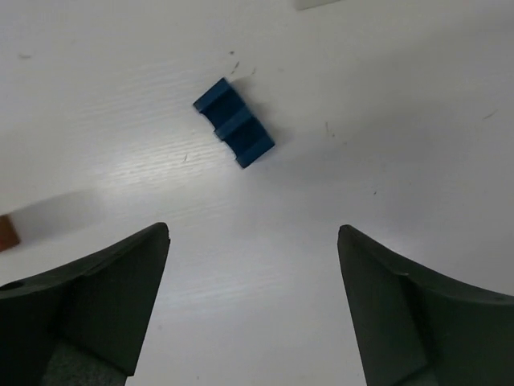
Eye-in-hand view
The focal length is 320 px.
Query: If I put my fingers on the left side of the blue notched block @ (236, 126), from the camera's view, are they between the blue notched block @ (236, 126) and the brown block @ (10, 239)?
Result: yes
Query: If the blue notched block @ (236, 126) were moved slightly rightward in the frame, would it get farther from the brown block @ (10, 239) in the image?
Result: yes
